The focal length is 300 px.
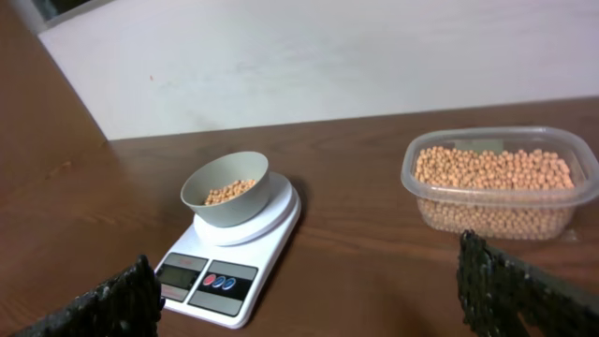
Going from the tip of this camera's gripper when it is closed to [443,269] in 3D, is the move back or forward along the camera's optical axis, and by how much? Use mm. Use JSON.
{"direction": "forward", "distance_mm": 201}

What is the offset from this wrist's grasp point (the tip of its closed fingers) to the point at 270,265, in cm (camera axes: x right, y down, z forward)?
(-3.0, 7.6, 24.6)

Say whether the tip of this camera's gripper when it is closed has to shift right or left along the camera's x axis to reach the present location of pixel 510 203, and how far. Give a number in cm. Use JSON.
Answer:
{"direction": "right", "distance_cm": 18.2}

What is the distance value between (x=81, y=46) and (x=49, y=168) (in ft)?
1.215

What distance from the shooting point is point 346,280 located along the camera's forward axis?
0.316 metres

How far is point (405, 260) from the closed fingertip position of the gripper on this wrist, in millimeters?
257

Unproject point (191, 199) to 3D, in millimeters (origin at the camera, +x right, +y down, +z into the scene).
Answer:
(-139, 44, 401)

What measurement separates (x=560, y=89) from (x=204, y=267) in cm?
59.3

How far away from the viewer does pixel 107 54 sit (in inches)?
31.87

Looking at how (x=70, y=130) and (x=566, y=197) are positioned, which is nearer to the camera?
(x=566, y=197)

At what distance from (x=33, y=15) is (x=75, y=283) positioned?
33.48 inches

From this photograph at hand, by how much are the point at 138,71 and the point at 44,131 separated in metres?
0.364

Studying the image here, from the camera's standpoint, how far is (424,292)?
0.281 metres

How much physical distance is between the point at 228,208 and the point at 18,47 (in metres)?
0.929

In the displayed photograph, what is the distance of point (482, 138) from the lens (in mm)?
340

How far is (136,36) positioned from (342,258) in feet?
2.391

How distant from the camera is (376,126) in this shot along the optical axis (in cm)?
57.5

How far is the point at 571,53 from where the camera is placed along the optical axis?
1.468 feet

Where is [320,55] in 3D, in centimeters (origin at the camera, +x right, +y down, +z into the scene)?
(4.7, -21.6, 59.1)

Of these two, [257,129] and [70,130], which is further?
[70,130]

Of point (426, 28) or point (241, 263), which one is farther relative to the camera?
point (426, 28)

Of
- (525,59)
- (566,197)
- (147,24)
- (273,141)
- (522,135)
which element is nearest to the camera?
(566,197)

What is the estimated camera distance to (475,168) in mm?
335

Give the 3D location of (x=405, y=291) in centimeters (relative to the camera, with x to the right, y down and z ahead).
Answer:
(10.4, 11.9, 28.8)

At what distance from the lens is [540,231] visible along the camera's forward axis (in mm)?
278

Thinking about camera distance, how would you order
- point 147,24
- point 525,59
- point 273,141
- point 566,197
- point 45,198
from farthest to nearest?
point 45,198
point 147,24
point 273,141
point 525,59
point 566,197

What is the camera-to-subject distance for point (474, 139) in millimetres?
343
